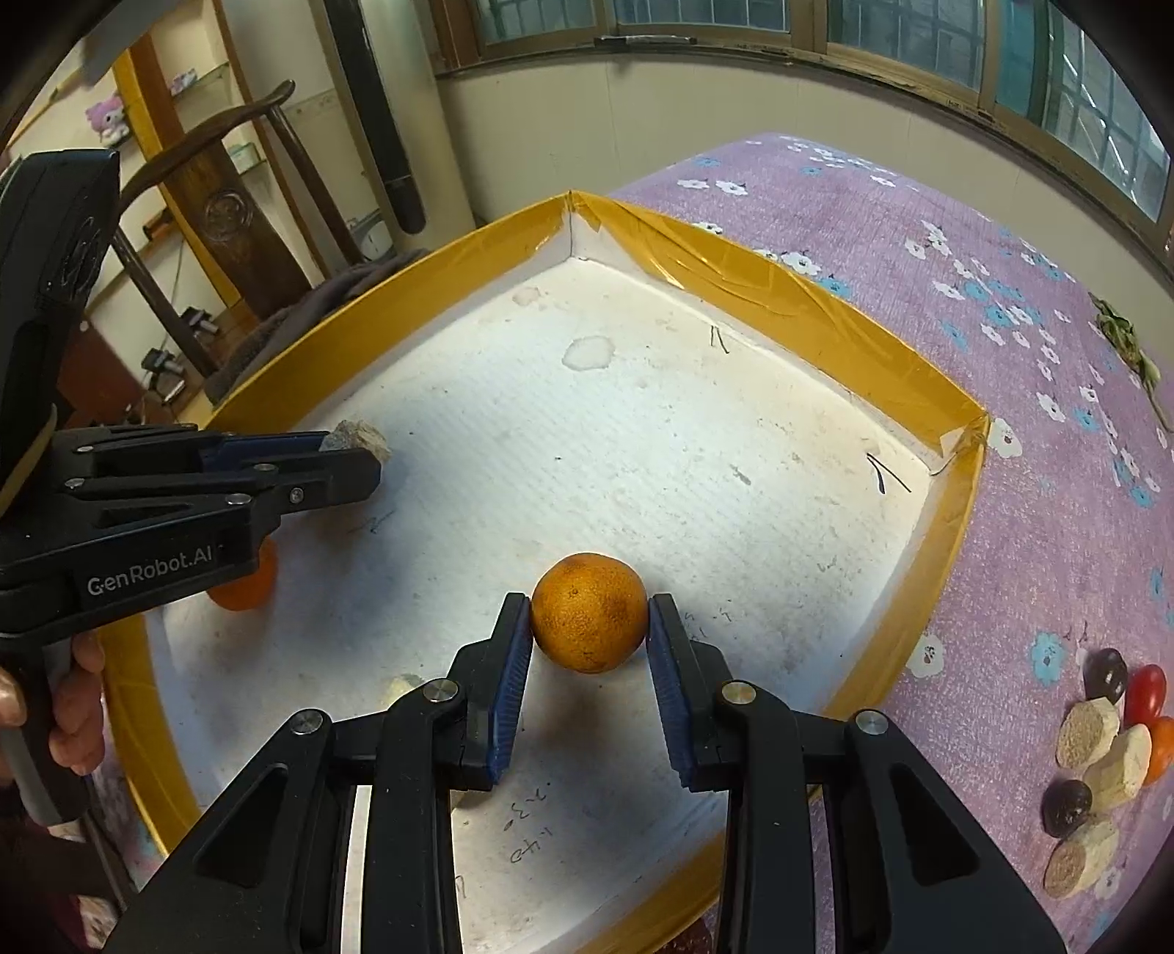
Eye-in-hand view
Suppose the grey-beige rough chunk and the dull orange at (589, 623) traded spots. Would the grey-beige rough chunk then be farther from the camera than the dull orange at (589, 623)? -> no
For an arm entering from the left edge of the camera's view, which of the dull orange at (589, 623) or the grey-beige rough chunk is first in line? -> the grey-beige rough chunk
If the dull orange at (589, 623) is tapped gently on its left side as the camera sees it, so it shifts a bit, are the grey-beige rough chunk and the dull orange at (589, 623) further apart or closer together afterwards? -> further apart
